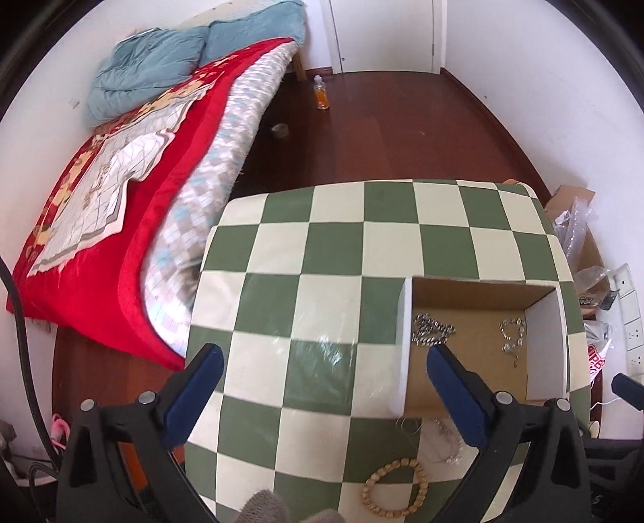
<question>What's the as-the-crow-flies distance from the orange bottle at (322,95) to the red blanket at (149,208)?
(a) 273.6 cm
(b) 189.0 cm
(c) 130.6 cm</question>
<answer>c</answer>
<question>From the camera's point of view, which is nearer: the spot at (277,429) or the orange bottle at (322,95)?
(a) the spot at (277,429)
(b) the orange bottle at (322,95)</question>
<answer>a</answer>
<question>depth from camera for the red blanket at (149,208)
(a) 35.0 cm
(b) 18.1 cm
(c) 130.2 cm
(d) 67.5 cm</question>
<answer>a</answer>
<question>Judge whether the box at (405,342) lies more than 9 cm away from the camera.
(a) Yes
(b) No</question>
<answer>a</answer>
<question>Quick sanity check: the spot at (372,164) more than 59 cm out from the camera?
(a) No
(b) Yes</question>
<answer>b</answer>
<question>Which is more close to camera, the spot at (446,420) or the spot at (217,286)?
(a) the spot at (217,286)
(b) the spot at (446,420)</question>
<answer>b</answer>
<question>how far away is the spot at (387,116) from the camera in this shot
(a) 231.4 cm
(b) 116.5 cm
(c) 82.7 cm
(d) 164.2 cm</question>
<answer>b</answer>
